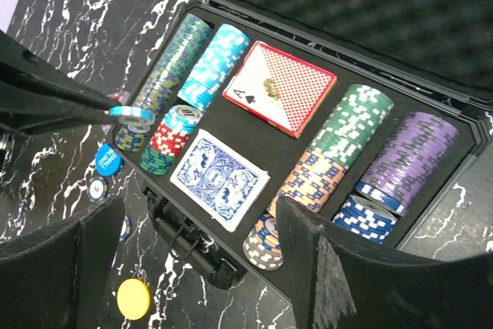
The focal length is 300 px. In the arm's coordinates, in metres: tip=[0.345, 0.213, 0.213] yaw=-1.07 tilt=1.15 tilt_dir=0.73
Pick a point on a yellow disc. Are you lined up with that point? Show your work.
Yellow disc: at (133, 296)
Spot straight below the gripper: (285, 218)
Gap right in the picture ≈ -0.204 m
Gap up in the picture ≈ -0.094 m
Picture right, in the arm's axes = (cos(yaw), sin(yaw)) = (cos(-1.07), sin(-1.07)) = (0.480, -0.877)
Picture up, in the arm's axes = (-sin(yaw), cos(yaw)) = (0.877, 0.480)
Move = gap right · picture right + gap up · picture up = -0.204 · (0.480, -0.877) + (-0.094) · (0.877, 0.480) = (-0.180, 0.134) m
Goal = tip + move = (0.345, 0.213) + (-0.180, 0.134) = (0.165, 0.347) m
Length of the move = √((-0.180)² + 0.134²) = 0.224 m
Lined up (within 0.02 m)? 0.224 ≥ 0.02, so no
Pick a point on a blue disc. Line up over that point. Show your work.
Blue disc: at (109, 160)
Spot straight below the gripper: (285, 218)
Gap right in the picture ≈ -0.249 m
Gap up in the picture ≈ 0.092 m
Picture right, in the arm's axes = (cos(yaw), sin(yaw)) = (cos(-1.07), sin(-1.07)) = (0.480, -0.877)
Picture up, in the arm's axes = (-sin(yaw), cos(yaw)) = (0.877, 0.480)
Move = gap right · picture right + gap up · picture up = -0.249 · (0.480, -0.877) + 0.092 · (0.877, 0.480) = (-0.039, 0.263) m
Goal = tip + move = (0.345, 0.213) + (-0.039, 0.263) = (0.306, 0.476) m
Length of the move = √((-0.039)² + 0.263²) = 0.266 m
Already lined up (within 0.02 m)? 0.266 ≥ 0.02, so no
